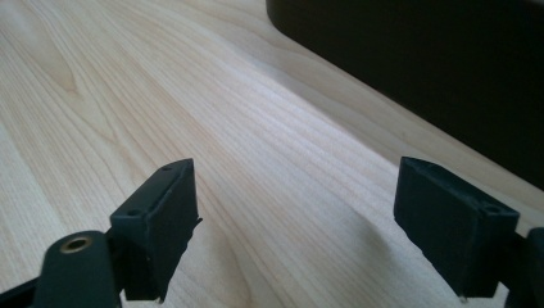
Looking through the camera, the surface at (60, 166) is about 13.8 centimeters away.
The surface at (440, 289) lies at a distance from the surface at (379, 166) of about 5.3 centimeters.
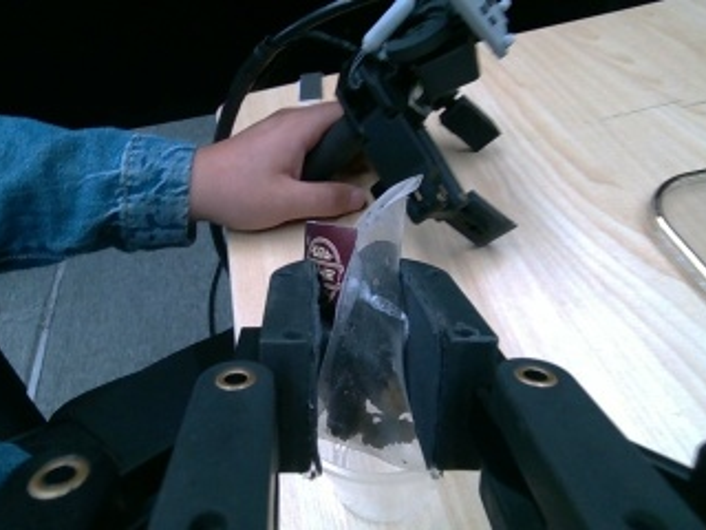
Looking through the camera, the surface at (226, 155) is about 29.1 centimeters away.
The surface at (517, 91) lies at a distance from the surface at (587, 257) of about 18.4 centimeters.
